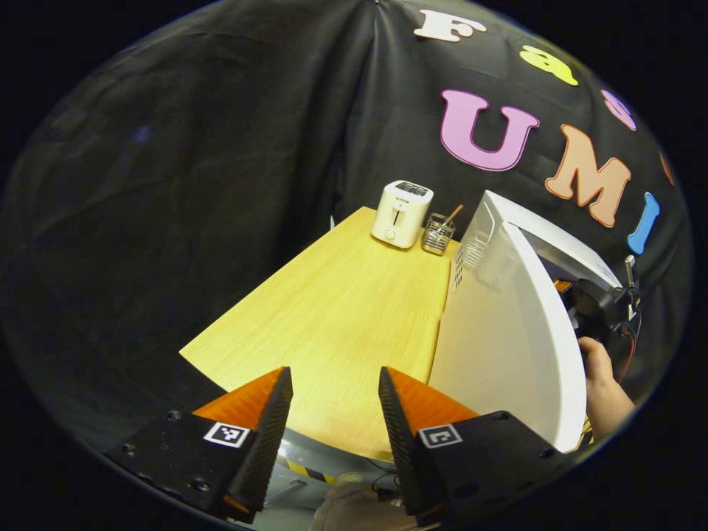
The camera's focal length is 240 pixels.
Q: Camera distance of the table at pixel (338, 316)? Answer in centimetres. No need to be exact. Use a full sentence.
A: From the viewpoint of this photo, the table at pixel (338, 316) is 37 centimetres away.
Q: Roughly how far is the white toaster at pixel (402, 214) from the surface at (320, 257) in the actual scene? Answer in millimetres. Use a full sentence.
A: The straight-line distance between the white toaster at pixel (402, 214) and the surface at (320, 257) is 244 millimetres.
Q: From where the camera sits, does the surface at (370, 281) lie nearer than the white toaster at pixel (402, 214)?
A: yes
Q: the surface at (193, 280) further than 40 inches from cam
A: no
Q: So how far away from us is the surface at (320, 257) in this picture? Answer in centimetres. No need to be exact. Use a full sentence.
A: From the lens, the surface at (320, 257) is about 50 centimetres away.
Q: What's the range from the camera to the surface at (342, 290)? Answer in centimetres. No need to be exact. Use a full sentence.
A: The depth of the surface at (342, 290) is 43 centimetres.
